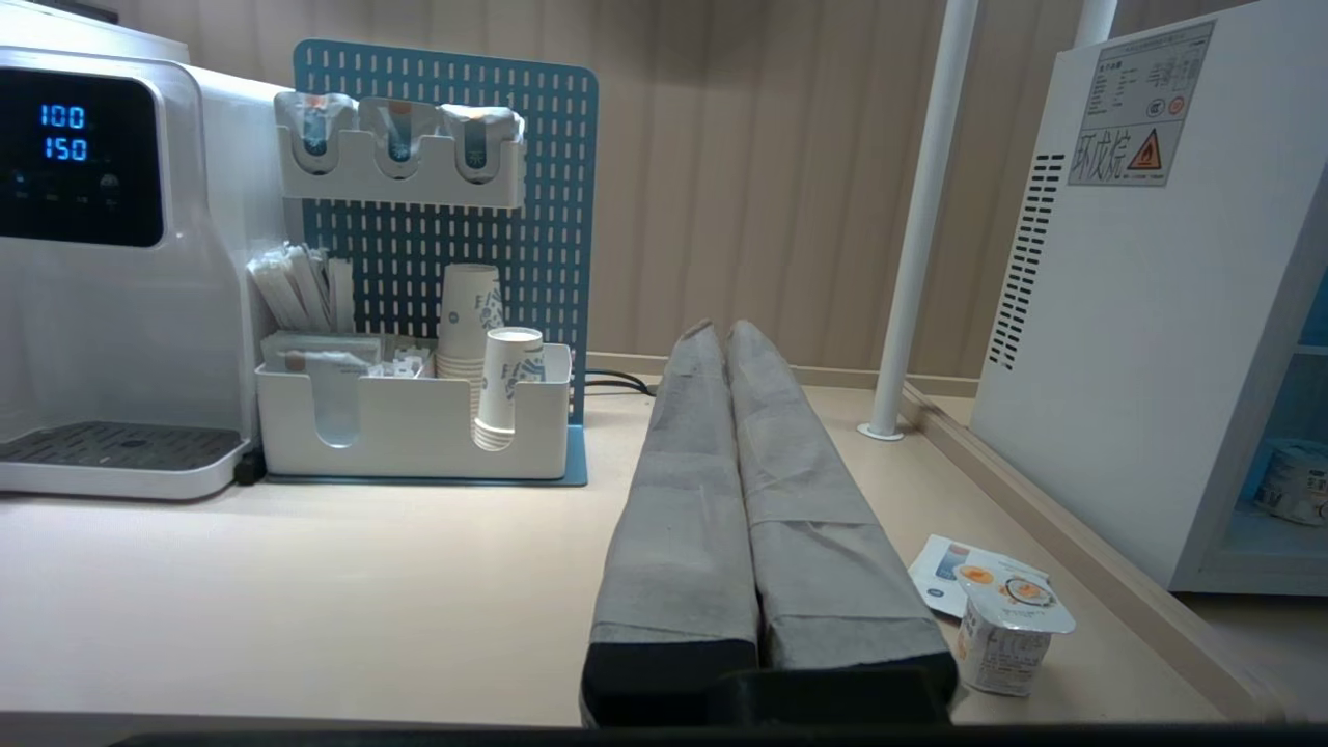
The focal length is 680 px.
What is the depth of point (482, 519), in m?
0.591
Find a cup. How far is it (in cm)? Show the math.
Location: (472, 297)
Opposite edges: (468, 361), (474, 263)
Span in the image = √((474 - 468)² + (361 - 263)²) = 98 px
True span ≈ 9.6 cm
Depth = focal length · true span / span in the image = 680 · 9.6 / 98 = 66.6 cm
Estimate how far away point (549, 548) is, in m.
0.557
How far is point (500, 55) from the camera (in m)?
0.896
